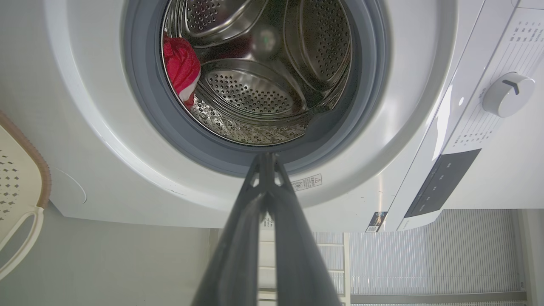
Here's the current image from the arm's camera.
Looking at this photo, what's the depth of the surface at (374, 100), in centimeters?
about 28.6 centimeters

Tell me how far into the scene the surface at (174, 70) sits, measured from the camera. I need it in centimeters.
about 40.0 centimeters

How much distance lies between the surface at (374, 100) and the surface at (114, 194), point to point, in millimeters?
about 486 millimeters

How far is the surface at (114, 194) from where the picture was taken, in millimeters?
about 396 millimeters

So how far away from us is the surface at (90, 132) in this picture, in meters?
about 0.316 meters

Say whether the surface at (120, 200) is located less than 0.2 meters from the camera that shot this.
no

